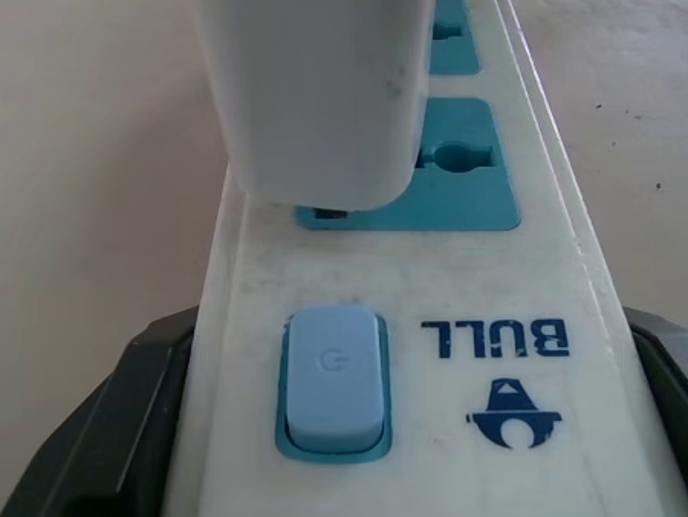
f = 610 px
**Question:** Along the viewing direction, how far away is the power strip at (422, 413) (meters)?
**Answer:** 0.070 m from the camera.

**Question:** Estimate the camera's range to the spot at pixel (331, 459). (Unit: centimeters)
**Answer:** I'd say 6.6 cm.

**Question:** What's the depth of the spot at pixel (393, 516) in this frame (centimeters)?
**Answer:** Estimated at 6.2 cm.

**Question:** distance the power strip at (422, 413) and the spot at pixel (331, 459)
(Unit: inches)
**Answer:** Looks like 0.5 in.

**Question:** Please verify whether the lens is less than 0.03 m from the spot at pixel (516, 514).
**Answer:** No

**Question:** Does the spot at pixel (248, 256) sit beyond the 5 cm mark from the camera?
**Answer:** Yes

